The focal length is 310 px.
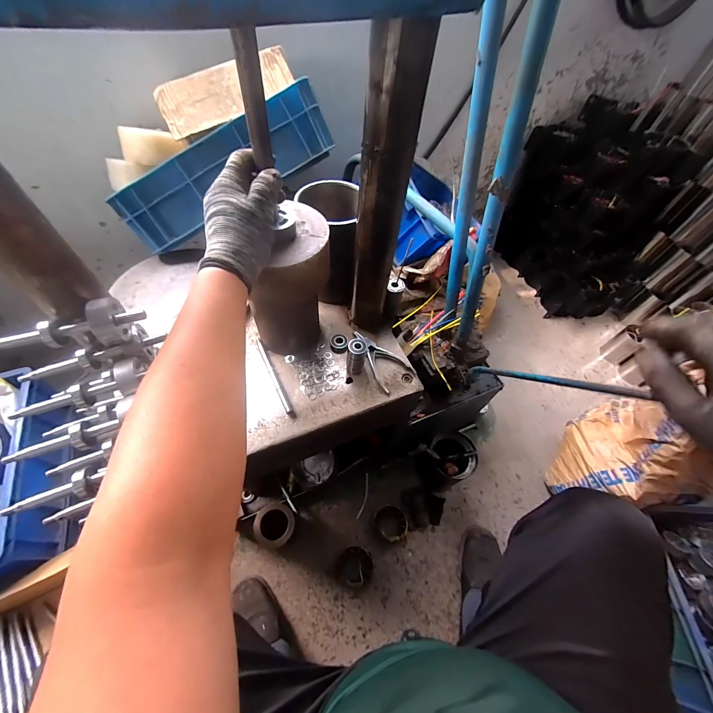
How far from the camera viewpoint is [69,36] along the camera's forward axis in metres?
0.557

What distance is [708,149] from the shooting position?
3.164 feet

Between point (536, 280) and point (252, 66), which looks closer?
point (252, 66)

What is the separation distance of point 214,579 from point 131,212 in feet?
2.139

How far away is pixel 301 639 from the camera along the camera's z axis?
0.683 m

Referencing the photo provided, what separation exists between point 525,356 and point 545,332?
140mm

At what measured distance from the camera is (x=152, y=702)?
0.146 m

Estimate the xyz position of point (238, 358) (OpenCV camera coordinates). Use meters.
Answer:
(-0.115, 0.002, 0.304)

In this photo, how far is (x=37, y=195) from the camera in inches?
29.17

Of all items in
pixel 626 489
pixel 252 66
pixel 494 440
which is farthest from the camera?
pixel 494 440

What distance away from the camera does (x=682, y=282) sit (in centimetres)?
110.0

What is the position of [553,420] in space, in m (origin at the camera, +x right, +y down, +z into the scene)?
(0.640, 0.209, 1.010)

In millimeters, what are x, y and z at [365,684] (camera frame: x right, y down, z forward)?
(11, 369, 350)

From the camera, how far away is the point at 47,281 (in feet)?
1.042

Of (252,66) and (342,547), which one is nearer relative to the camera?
(252,66)

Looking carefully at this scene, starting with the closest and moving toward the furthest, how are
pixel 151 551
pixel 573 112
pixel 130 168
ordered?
pixel 151 551, pixel 130 168, pixel 573 112

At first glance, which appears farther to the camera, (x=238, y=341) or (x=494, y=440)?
(x=494, y=440)

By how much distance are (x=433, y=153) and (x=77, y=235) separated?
1.115 meters

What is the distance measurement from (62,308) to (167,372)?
221 millimetres

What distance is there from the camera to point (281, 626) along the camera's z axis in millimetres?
686

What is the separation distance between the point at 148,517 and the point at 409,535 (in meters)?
0.788

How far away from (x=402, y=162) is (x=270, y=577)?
0.885 metres

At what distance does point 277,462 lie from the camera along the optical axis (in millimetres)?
814
